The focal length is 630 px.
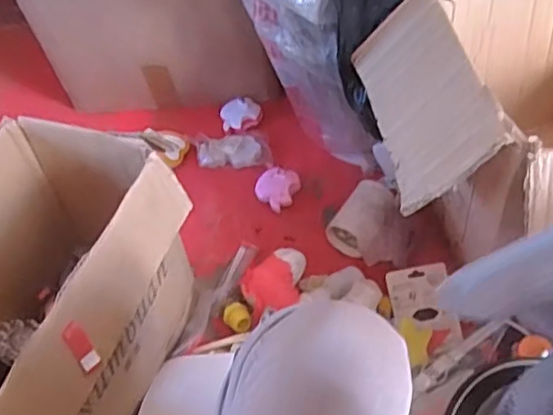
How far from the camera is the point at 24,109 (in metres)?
1.265

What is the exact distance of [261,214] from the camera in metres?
1.065

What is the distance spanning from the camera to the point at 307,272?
0.992 m

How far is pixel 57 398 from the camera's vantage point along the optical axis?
61.5 cm

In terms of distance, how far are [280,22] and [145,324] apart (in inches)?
17.63

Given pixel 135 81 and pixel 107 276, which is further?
pixel 135 81

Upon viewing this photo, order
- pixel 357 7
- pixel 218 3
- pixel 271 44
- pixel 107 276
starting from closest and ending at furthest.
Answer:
pixel 107 276 < pixel 357 7 < pixel 271 44 < pixel 218 3

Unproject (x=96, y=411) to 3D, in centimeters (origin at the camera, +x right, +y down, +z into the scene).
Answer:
(-20.8, 23.7, 73.1)

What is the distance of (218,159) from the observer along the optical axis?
114.3 centimetres

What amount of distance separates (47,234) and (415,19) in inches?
22.52

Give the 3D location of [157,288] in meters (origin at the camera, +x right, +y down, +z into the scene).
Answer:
(-0.153, 0.106, 0.819)

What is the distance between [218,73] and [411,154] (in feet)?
1.715

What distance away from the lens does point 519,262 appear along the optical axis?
0.729ft

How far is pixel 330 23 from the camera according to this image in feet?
2.900

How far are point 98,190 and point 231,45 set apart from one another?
0.389 meters

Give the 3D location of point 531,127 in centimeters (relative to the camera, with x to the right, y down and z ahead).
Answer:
(46.6, -14.6, 113.5)

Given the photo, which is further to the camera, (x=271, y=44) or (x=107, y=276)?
(x=271, y=44)

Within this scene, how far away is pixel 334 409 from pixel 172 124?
0.900 meters

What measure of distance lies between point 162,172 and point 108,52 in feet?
1.562

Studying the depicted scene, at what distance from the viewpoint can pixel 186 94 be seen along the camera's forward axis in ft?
3.910

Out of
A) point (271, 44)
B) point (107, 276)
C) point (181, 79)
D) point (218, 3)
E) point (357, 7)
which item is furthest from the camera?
point (181, 79)

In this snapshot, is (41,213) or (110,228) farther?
(41,213)

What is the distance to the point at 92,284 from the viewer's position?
2.155 ft
